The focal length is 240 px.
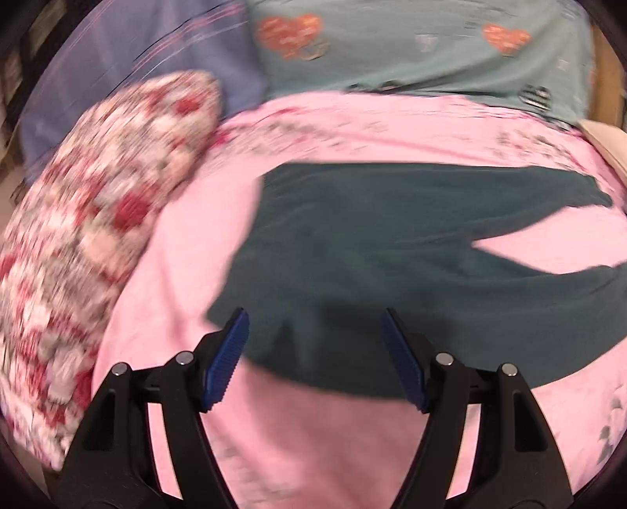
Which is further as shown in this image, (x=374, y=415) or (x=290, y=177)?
(x=290, y=177)

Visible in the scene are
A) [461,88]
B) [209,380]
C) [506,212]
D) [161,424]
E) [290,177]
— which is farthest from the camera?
[461,88]

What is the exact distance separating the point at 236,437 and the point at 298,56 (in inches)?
27.82

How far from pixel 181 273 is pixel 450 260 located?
0.281 m

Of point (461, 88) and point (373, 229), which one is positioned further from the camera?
point (461, 88)

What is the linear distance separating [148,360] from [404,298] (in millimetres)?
233

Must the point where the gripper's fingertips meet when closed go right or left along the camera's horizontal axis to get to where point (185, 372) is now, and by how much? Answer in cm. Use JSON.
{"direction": "left", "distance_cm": 4.2}

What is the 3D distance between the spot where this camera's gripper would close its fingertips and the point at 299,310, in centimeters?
5.6

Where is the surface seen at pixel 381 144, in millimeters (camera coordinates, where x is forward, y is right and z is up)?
(358, 112, 171)

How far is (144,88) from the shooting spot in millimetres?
371

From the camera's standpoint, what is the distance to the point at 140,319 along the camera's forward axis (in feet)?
0.655

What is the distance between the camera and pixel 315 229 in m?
0.242

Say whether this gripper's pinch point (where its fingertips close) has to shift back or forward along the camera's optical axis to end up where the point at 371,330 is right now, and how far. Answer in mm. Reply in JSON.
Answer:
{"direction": "forward", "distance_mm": 37}

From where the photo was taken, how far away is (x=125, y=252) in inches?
9.96

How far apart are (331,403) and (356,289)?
91mm

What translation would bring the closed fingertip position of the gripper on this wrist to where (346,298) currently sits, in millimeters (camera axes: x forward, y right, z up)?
(56, 26, -4)

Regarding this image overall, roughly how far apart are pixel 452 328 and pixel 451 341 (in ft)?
0.035

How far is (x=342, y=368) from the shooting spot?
0.153 metres

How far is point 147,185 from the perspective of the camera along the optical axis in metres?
0.295

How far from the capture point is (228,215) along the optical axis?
0.991ft

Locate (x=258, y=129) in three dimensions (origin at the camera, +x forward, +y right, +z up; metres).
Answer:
(0.475, -0.121, 0.262)

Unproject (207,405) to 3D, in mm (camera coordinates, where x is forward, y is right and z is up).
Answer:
(59, -33, -49)

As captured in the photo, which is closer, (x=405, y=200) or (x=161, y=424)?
(x=161, y=424)

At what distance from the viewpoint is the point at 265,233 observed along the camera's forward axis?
9.90 inches

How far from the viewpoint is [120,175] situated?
26.2 centimetres

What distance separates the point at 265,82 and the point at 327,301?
606 mm

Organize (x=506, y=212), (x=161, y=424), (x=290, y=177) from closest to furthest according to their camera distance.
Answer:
1. (x=161, y=424)
2. (x=506, y=212)
3. (x=290, y=177)
